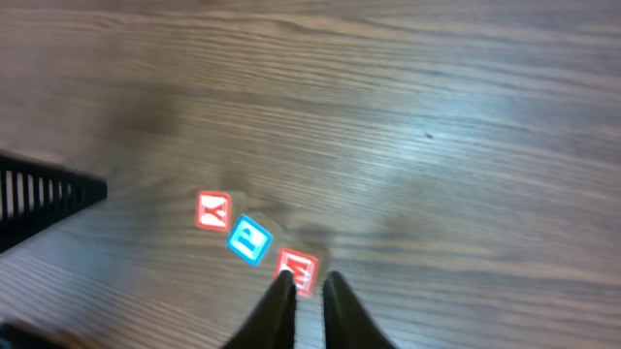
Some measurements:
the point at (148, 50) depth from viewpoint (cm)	31.5
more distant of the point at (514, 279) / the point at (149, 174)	point at (149, 174)
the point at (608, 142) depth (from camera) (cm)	20.5
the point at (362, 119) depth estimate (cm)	25.2
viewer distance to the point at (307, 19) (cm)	26.7
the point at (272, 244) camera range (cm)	27.2
